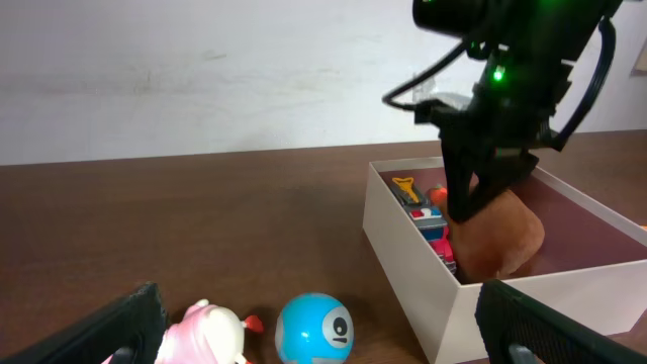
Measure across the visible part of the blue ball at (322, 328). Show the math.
Physical span ≈ 5.5 cm
Endpoints: (276, 328), (353, 328)
Span in the image = 353 - 276 = 77 px
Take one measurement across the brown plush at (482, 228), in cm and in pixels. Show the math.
Physical span ≈ 8.3 cm
Endpoints: (450, 241), (529, 210)
Span in the image = √((529 - 450)² + (241 - 210)²) = 85 px
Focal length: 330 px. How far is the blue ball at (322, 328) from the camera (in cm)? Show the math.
Depth = focal length · physical span / span in the image = 330 · 5.5 / 77 = 23.6 cm
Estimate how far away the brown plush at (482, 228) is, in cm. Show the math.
Depth = focal length · physical span / span in the image = 330 · 8.3 / 85 = 32.2 cm
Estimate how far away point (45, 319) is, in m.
0.286
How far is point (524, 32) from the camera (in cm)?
22.4
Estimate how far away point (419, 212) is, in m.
0.324
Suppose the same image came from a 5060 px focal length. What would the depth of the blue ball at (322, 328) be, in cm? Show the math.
Depth = focal length · physical span / span in the image = 5060 · 5.5 / 77 = 361.4 cm
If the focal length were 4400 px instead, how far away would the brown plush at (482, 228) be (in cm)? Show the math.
Depth = focal length · physical span / span in the image = 4400 · 8.3 / 85 = 429.6 cm
